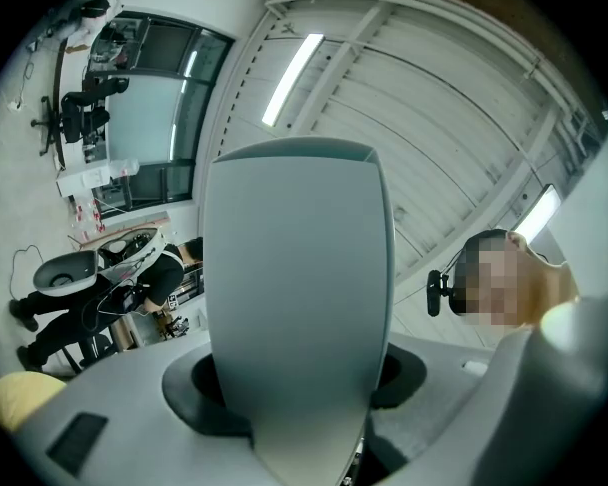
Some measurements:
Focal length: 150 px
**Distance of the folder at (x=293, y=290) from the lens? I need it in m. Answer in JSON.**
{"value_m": 0.06}

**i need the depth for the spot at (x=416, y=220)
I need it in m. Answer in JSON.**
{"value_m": 1.38}

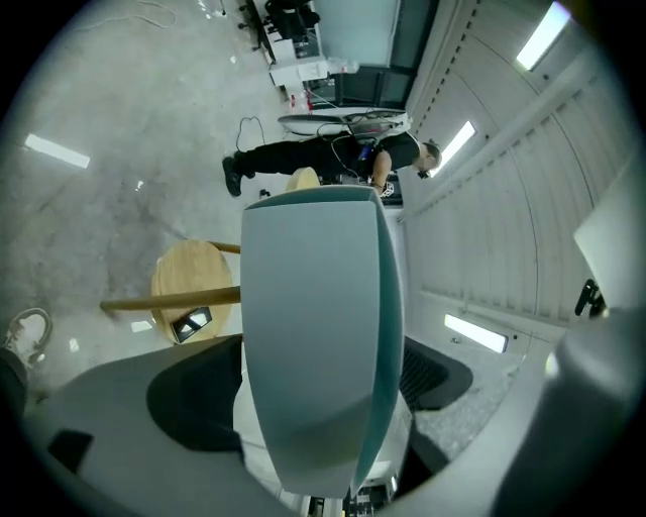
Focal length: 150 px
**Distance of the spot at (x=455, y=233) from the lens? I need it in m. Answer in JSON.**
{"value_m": 2.22}

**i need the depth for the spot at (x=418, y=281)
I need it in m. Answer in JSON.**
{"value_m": 3.55}

